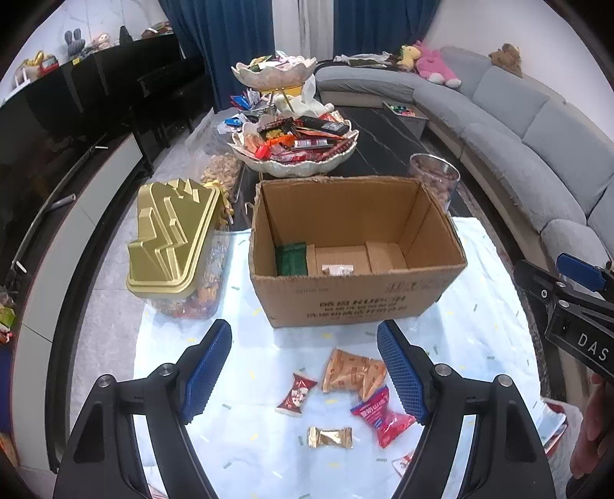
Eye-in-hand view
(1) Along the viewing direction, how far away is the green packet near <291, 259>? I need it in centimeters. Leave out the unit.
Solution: 38.0
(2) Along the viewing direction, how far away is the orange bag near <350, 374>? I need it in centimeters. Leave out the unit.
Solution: 26.1
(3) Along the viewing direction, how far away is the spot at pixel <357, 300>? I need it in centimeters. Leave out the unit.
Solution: 25.6
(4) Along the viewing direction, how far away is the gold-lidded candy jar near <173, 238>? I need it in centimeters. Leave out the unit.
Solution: 27.9
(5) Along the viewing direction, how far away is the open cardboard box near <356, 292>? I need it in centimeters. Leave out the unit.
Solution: 23.7
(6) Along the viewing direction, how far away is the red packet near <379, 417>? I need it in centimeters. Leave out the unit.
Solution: 23.2
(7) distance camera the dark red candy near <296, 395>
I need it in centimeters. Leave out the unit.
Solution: 26.4
